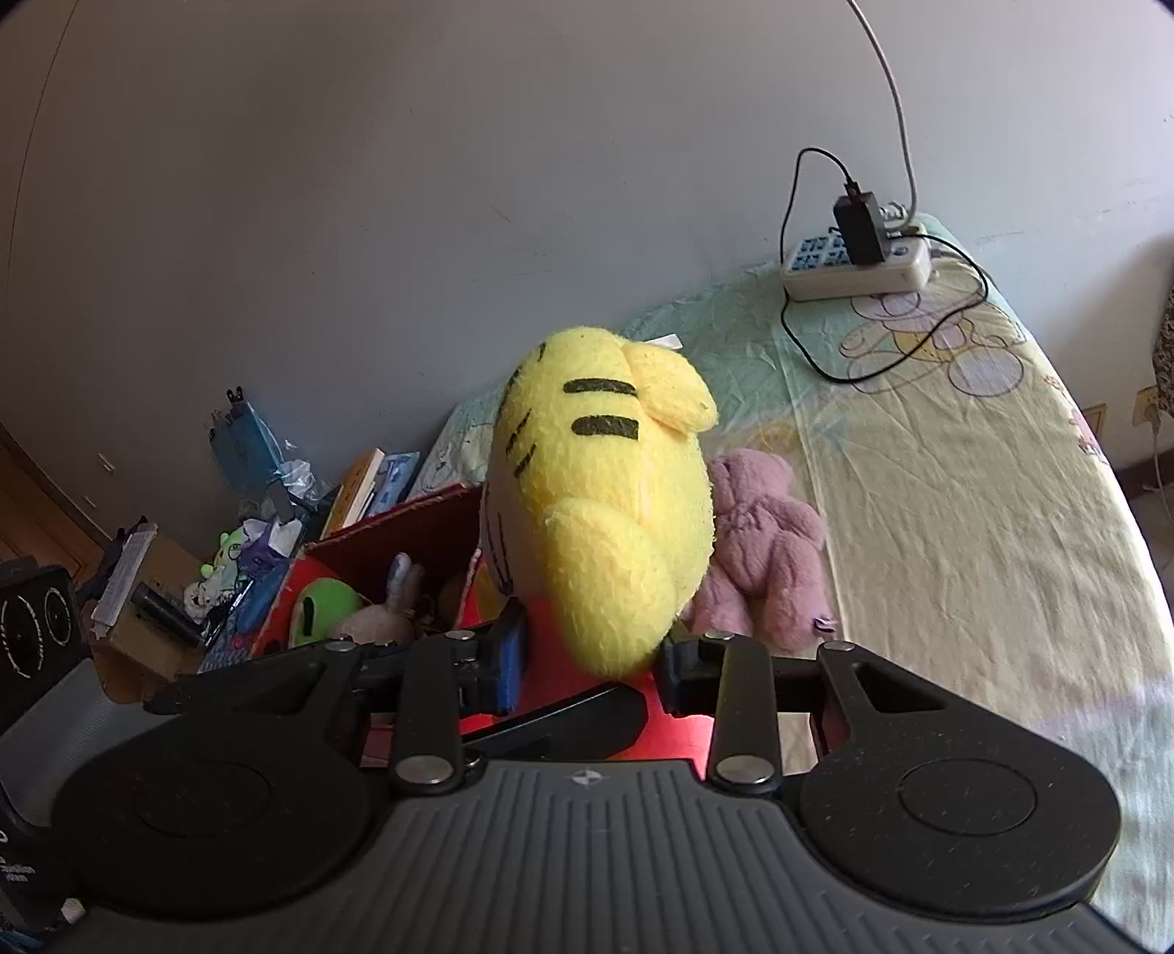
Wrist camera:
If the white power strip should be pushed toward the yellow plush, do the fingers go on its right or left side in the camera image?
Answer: right
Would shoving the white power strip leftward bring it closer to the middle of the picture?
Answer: yes
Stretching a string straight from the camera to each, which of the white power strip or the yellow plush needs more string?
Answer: the white power strip
